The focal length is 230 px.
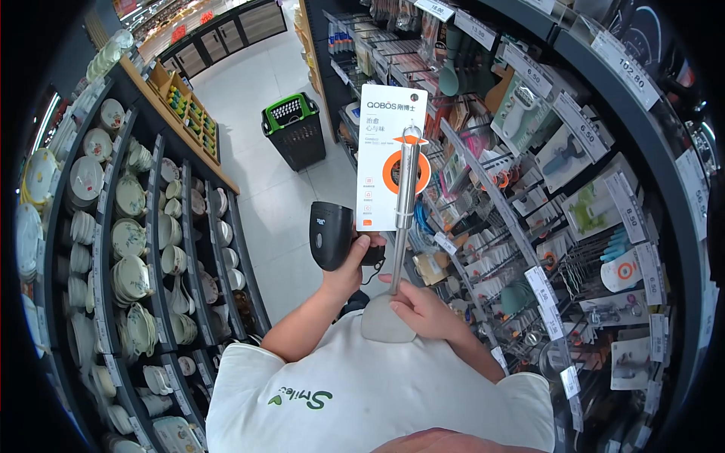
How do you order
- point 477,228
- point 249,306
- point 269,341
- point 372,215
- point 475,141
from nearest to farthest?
point 372,215 → point 269,341 → point 475,141 → point 477,228 → point 249,306

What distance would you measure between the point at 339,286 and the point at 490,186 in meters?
0.376

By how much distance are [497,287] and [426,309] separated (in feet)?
2.048

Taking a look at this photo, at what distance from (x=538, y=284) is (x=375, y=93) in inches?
18.22

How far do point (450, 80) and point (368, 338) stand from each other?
63.1 cm

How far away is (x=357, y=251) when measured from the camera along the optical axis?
31.0 centimetres

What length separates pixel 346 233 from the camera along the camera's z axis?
0.291 metres

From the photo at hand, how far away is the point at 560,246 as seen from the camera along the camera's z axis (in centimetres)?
46.0

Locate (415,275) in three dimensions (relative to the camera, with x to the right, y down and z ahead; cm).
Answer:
(27.2, 30.0, 141.8)

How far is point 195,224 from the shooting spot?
1254 millimetres

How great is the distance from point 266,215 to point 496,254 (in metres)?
1.579

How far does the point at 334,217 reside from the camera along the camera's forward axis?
0.289 meters

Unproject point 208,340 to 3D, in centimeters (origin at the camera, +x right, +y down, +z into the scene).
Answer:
(-75.3, 52.0, 78.0)

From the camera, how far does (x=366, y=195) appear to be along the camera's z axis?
0.289 meters

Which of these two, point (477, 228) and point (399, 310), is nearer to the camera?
point (399, 310)

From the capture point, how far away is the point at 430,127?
31.98 inches

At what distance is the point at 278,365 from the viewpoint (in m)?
0.291

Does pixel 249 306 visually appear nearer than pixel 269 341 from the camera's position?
No

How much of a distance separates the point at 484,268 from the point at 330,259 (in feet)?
2.434

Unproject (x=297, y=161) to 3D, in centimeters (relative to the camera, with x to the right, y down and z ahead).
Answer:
(-57.9, -52.3, 171.4)

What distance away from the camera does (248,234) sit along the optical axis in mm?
1657

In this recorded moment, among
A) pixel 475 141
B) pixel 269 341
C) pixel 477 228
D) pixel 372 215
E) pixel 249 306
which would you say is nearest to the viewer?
pixel 372 215

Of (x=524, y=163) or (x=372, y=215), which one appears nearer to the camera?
(x=372, y=215)
